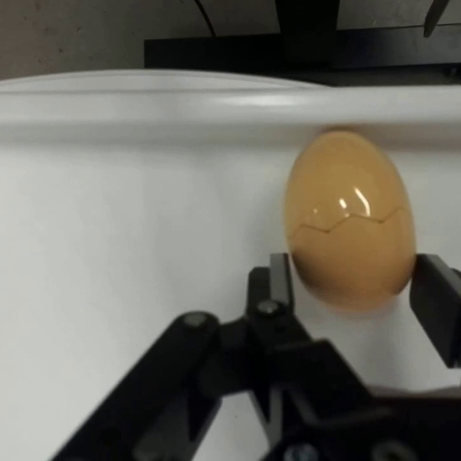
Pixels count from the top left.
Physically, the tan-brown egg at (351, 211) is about 6.7 centimetres in length.
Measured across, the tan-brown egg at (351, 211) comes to 4.5 centimetres.
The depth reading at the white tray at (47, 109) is 19.3 centimetres.
